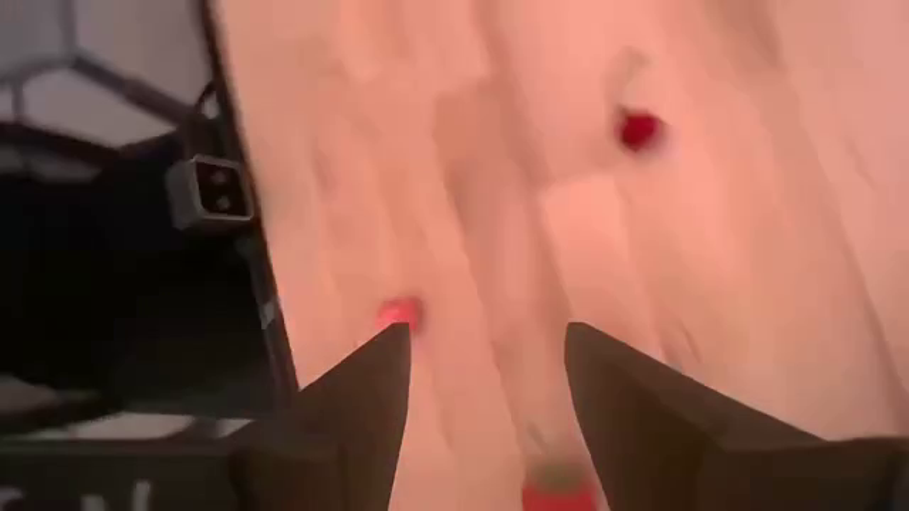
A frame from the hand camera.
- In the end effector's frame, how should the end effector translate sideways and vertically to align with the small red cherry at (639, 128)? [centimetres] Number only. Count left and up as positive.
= [-8.9, 3.5]
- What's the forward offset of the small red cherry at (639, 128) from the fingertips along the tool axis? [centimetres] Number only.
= 15.3
